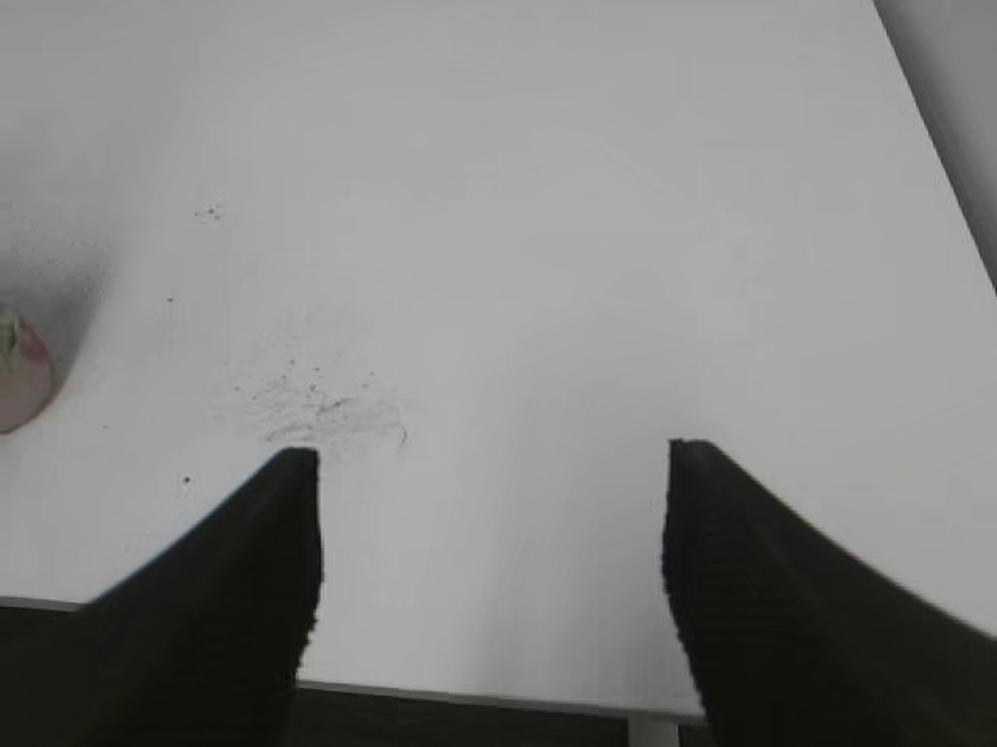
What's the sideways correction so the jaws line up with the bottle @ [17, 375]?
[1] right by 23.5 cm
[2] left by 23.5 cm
2
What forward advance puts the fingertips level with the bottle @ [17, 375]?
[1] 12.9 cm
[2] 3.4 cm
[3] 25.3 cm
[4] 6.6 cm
3
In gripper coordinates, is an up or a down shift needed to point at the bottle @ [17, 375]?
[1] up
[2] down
2
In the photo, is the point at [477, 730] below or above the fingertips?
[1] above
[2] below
2
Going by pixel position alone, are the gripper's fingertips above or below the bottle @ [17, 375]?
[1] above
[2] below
2
